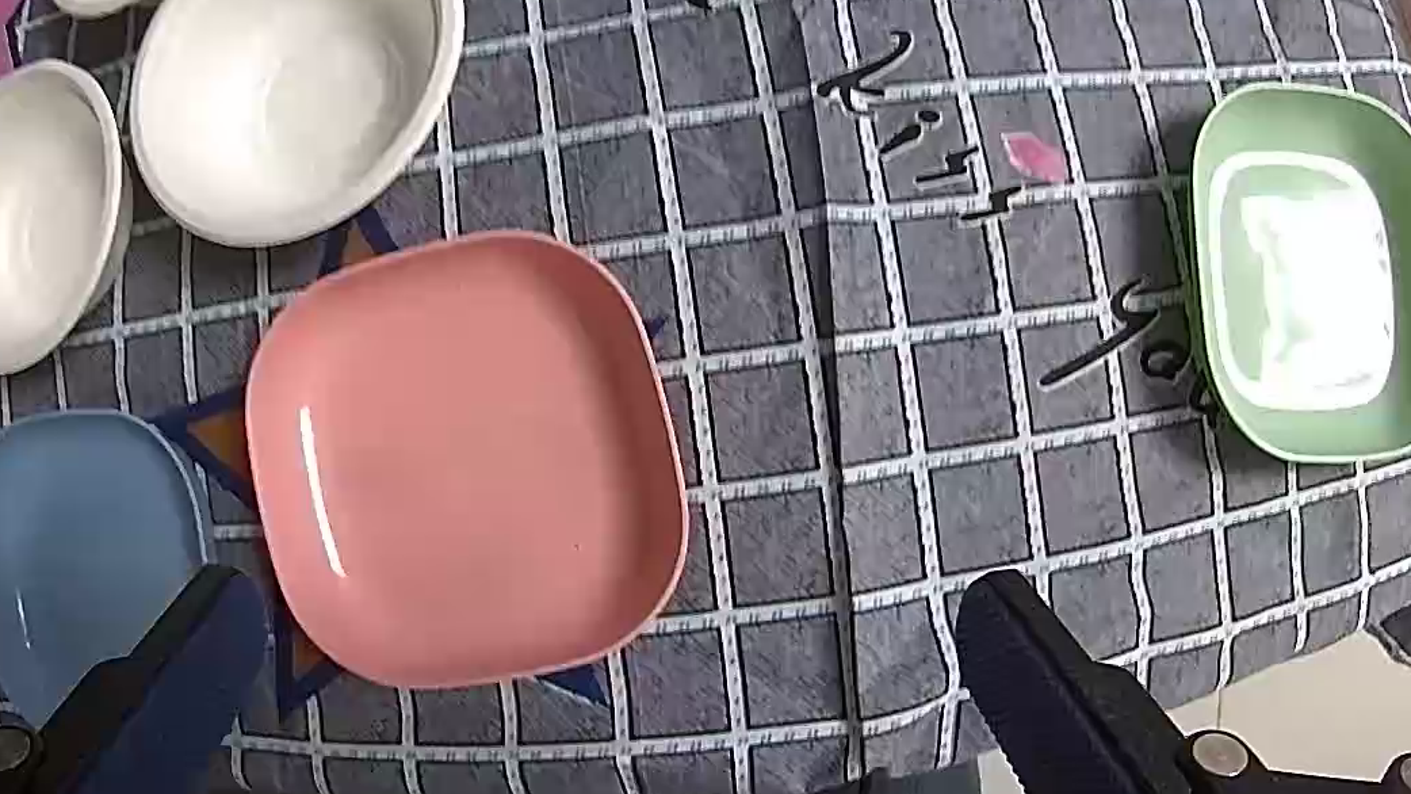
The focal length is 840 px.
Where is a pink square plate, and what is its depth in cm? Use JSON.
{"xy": [462, 457], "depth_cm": 27.6}
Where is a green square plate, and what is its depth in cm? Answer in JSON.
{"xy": [1316, 270], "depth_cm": 24.3}
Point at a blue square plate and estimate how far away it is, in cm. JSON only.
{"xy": [84, 553], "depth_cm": 29.1}
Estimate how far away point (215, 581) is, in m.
0.094
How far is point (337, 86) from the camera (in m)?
0.298
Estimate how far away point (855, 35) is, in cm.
27.8
